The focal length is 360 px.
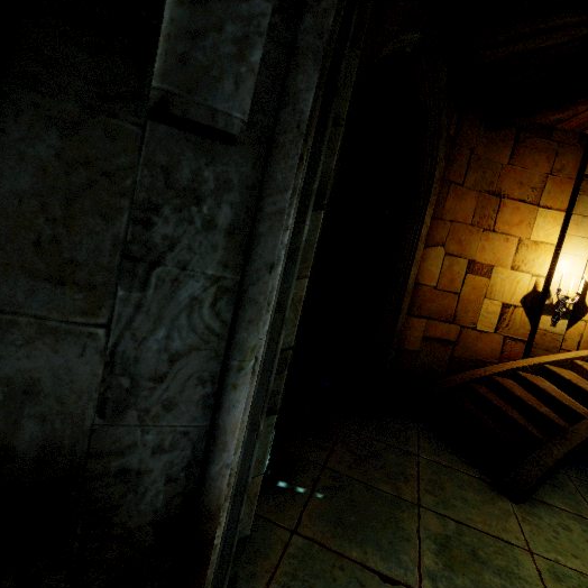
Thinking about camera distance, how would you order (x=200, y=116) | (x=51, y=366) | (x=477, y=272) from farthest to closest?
(x=477, y=272), (x=51, y=366), (x=200, y=116)

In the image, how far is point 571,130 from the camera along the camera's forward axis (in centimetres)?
643

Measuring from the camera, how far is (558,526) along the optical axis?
423 centimetres

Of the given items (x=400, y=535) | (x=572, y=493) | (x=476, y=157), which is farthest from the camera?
(x=476, y=157)

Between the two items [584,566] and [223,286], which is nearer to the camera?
[223,286]

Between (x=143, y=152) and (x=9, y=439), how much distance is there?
0.60m

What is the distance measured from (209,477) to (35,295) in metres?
0.53

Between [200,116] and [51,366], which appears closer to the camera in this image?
[200,116]

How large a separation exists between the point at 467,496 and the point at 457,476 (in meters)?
0.40

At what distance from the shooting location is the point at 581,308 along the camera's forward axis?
670 cm

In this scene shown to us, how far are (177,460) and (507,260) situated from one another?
24.6 ft

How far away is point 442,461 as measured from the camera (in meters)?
5.10

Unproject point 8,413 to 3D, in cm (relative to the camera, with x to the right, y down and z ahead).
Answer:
(-53, 22, 69)

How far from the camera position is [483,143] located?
6.32 metres

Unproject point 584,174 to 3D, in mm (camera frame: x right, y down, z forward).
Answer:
(5330, -2206, 6368)

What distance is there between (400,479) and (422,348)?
2.94 m

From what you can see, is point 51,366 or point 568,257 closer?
point 51,366

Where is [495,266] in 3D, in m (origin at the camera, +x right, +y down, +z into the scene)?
(3.90, -0.55, 6.83)

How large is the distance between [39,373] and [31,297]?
0.15 m

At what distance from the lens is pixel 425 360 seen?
22.8 ft

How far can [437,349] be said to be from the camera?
696 cm

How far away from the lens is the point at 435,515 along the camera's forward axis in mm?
3971

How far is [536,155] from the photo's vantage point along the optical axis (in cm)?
652
